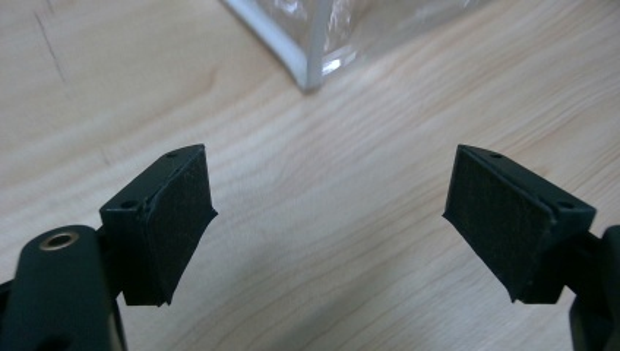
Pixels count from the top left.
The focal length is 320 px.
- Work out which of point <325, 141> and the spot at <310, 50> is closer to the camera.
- point <325, 141>
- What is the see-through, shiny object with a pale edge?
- It looks like a clear plastic bag or container, only partly in view.
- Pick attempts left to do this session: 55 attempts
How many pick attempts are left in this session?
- 55 attempts
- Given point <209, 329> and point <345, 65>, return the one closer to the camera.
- point <209, 329>
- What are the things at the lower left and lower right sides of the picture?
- The gripper's black fingers
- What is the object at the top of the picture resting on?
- It is resting on a light surface with a wood grain.
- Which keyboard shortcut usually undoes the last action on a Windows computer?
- Ctrl+Z
